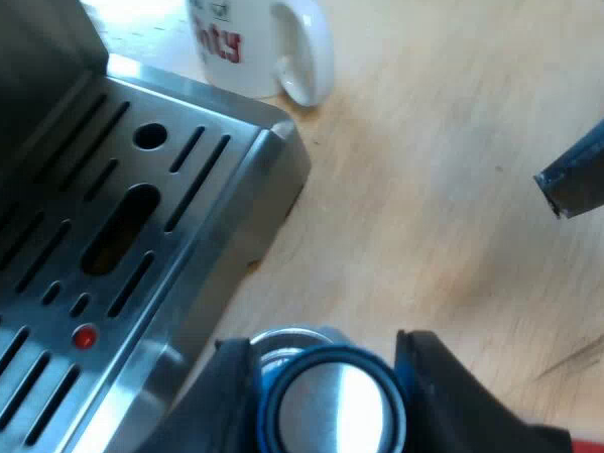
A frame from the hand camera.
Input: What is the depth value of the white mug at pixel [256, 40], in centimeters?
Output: 38.3 centimeters
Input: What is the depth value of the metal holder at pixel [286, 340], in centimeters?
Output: 26.5 centimeters
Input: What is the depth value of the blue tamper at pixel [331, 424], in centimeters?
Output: 9.6 centimeters
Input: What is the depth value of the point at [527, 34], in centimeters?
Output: 45.0 centimeters
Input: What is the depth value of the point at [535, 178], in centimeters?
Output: 20.8 centimeters
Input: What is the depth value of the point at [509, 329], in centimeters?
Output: 32.8 centimeters
